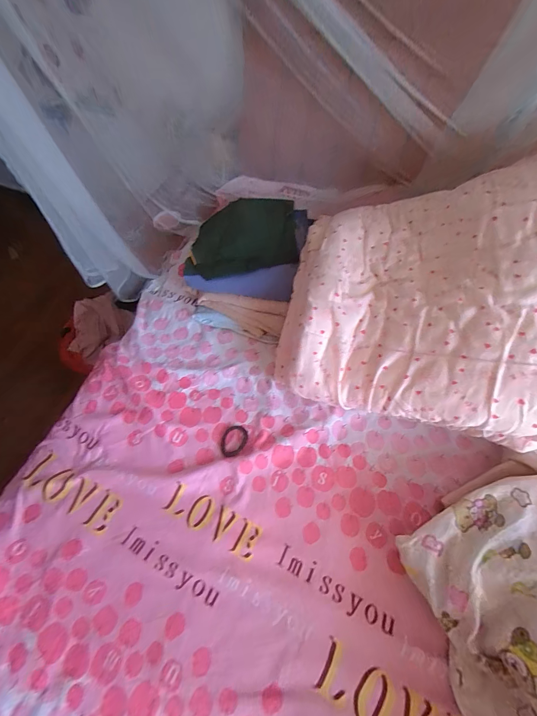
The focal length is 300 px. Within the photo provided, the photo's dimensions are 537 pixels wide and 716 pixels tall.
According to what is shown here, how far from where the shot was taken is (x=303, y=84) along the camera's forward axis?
764 mm

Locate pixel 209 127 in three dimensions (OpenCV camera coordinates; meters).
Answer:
(-0.201, -0.789, 1.041)

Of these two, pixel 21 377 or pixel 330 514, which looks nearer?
pixel 330 514

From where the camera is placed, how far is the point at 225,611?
494 mm

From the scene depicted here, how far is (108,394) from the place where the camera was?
709 mm

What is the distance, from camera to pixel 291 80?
74.5cm

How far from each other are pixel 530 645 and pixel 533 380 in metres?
0.309

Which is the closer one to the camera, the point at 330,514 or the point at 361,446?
the point at 330,514

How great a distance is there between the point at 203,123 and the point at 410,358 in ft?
3.502

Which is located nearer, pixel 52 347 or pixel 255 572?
pixel 255 572

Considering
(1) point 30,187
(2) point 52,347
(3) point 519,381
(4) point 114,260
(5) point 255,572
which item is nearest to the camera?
(3) point 519,381

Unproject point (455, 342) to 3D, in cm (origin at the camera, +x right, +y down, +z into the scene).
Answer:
(28.2, -2.4, 45.7)

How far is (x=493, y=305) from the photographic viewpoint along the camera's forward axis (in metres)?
0.441

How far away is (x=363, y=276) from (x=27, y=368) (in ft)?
6.594

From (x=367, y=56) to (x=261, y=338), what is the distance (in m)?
0.708

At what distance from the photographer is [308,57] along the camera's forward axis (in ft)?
2.212

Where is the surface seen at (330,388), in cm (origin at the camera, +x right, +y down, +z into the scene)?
(11.3, 5.6, 55.3)

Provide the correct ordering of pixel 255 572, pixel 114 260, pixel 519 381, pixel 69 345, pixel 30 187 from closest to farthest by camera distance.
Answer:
pixel 519 381
pixel 255 572
pixel 30 187
pixel 114 260
pixel 69 345

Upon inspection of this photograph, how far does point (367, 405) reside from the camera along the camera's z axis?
538mm

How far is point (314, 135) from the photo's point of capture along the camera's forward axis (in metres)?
0.952

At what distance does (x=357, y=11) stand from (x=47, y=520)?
115.1 centimetres

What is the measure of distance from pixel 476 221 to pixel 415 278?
0.119 m

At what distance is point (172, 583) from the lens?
516mm
